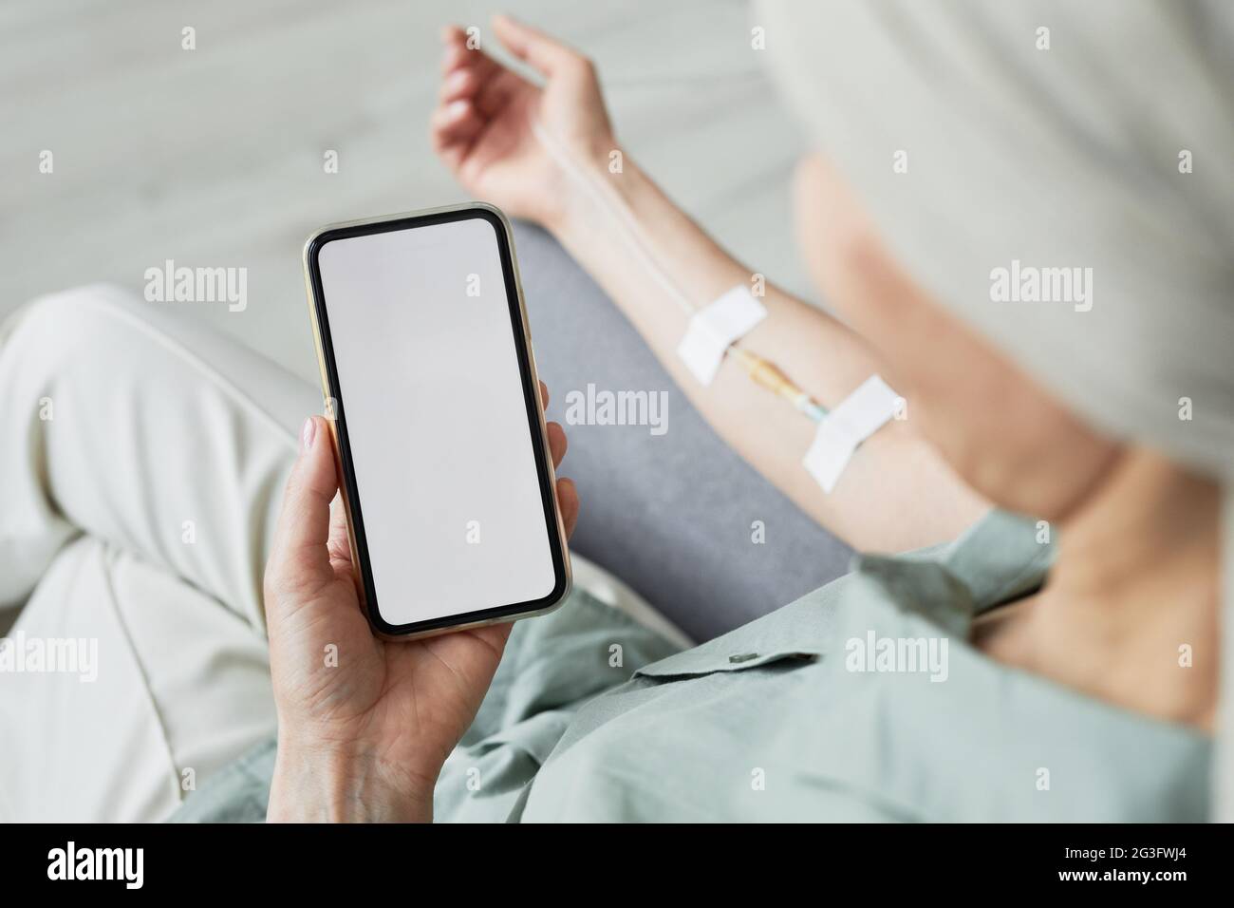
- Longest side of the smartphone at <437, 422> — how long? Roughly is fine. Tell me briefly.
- Judging from the image, the smartphone at <437, 422> is about 15 cm long.
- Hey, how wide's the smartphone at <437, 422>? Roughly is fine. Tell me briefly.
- The smartphone at <437, 422> has a width of 8 cm.
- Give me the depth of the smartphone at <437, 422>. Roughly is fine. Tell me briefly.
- The smartphone at <437, 422> sits 58 cm from the camera.
